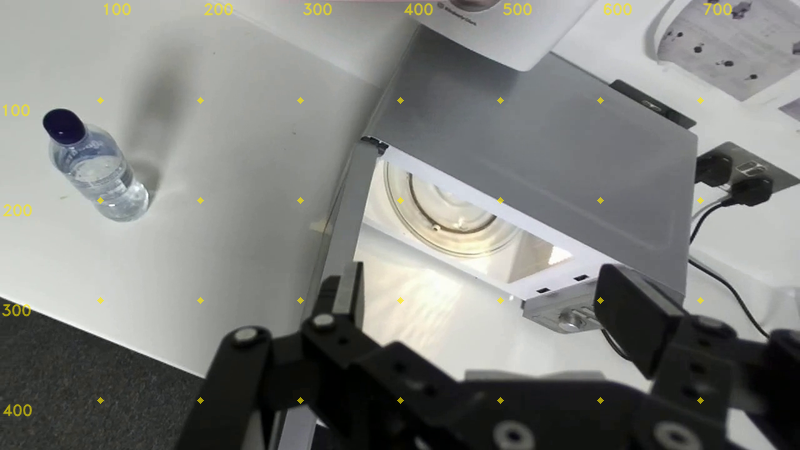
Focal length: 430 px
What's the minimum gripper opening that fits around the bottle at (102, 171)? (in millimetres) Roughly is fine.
Roughly 65 mm

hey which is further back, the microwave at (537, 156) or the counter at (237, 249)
The counter

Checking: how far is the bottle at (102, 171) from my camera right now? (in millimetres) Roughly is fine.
Roughly 487 mm

